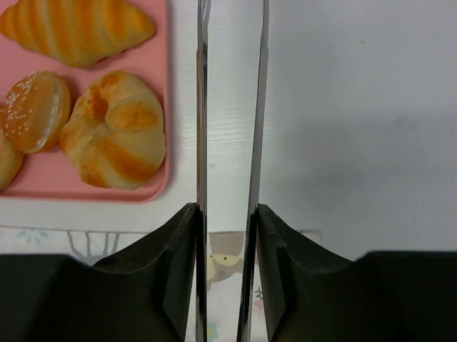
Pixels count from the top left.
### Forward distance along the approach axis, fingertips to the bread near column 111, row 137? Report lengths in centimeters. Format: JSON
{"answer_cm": 9.0}

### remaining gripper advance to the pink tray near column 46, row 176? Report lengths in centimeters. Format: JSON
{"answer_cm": 11.0}

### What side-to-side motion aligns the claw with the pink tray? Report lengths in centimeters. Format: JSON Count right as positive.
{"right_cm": -19.6}

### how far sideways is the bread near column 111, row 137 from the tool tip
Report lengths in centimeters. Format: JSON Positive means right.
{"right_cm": -9.5}

